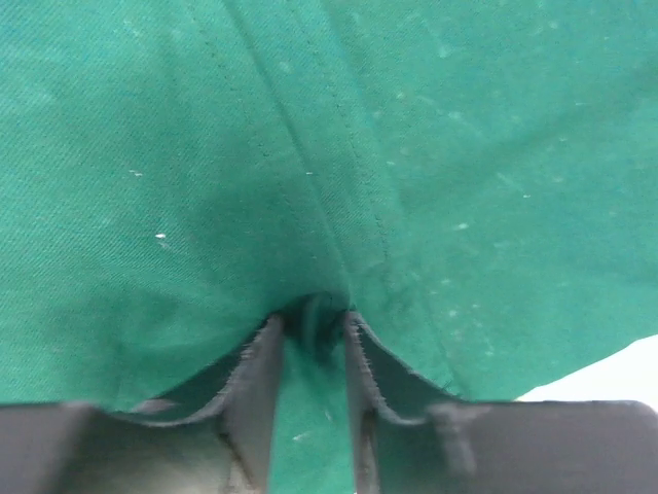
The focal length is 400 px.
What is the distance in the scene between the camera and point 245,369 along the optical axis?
0.091 m

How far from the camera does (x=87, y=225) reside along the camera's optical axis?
0.394ft

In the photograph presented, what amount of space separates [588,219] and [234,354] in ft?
0.469

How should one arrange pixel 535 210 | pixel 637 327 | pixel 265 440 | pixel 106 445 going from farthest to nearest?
pixel 637 327, pixel 535 210, pixel 265 440, pixel 106 445

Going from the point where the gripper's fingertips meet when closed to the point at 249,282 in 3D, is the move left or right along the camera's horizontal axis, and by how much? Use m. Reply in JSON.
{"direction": "left", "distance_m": 0.021}

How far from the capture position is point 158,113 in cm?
11.5

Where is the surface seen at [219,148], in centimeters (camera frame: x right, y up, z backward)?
(-3.5, 3.1, -12.2)

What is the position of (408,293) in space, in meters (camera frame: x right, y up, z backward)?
(0.028, -0.017, -0.154)

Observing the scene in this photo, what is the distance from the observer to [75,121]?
0.111m

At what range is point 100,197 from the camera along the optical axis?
0.388ft

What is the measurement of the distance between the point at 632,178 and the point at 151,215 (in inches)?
6.97

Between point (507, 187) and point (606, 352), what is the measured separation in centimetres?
10.0

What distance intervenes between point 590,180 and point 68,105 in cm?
17.7

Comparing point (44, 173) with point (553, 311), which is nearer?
point (44, 173)

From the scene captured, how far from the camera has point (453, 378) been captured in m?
0.171

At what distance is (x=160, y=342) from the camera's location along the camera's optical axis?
0.453ft

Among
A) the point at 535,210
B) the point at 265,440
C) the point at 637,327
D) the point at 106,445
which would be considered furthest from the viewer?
the point at 637,327

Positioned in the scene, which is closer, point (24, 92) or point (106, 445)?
point (106, 445)

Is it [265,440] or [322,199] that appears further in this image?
[322,199]

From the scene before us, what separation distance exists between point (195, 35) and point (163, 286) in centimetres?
7.6

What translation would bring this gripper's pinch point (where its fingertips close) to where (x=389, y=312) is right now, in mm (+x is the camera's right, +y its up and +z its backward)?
(29, 0, -7)

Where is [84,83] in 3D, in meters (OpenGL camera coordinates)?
(-0.069, 0.045, -0.108)

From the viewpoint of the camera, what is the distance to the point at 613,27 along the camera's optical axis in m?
0.132

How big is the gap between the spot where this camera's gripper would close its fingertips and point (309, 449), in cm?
6.1

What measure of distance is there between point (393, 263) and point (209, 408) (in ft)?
0.306

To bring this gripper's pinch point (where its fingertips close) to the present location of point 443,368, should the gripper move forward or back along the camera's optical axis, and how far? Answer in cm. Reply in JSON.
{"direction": "forward", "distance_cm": 2.2}

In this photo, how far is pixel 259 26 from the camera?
112 mm
